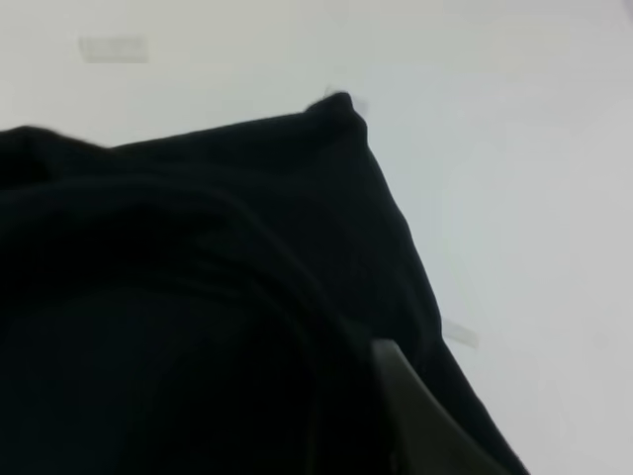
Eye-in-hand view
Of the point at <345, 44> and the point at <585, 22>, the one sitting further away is the point at <585, 22>.
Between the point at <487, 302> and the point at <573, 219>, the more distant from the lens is the point at <573, 219>.
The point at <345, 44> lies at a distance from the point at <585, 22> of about 0.276 metres.
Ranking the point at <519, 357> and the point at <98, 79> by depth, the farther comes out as the point at <519, 357>.
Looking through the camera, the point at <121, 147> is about 0.252 metres away.
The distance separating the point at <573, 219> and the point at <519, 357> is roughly 0.122 metres.
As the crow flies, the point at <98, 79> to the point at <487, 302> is 0.234 metres.
